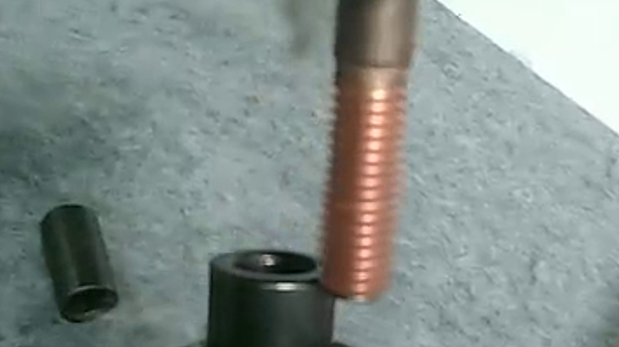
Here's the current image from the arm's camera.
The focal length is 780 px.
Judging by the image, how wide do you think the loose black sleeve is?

roughly 17 mm

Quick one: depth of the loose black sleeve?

233 mm.

